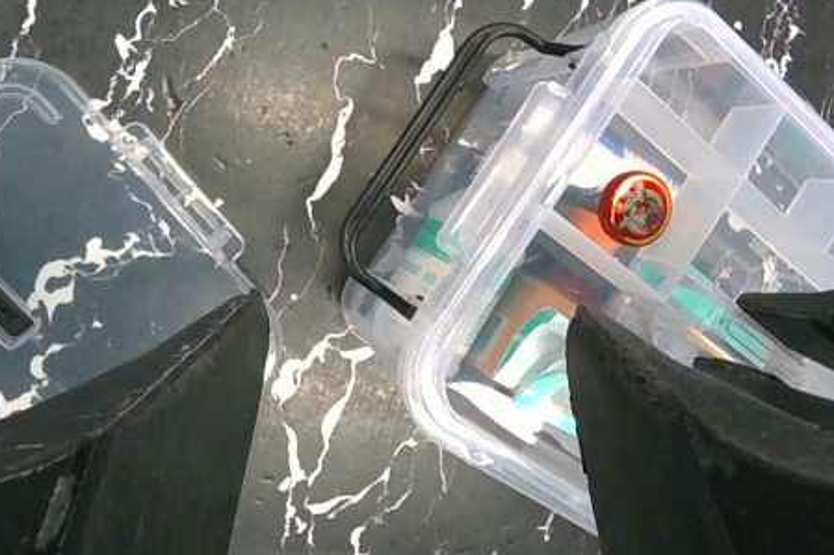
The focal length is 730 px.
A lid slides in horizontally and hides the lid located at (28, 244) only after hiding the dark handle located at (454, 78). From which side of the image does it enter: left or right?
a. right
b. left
a
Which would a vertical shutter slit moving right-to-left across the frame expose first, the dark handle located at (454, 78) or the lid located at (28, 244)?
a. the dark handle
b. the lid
a
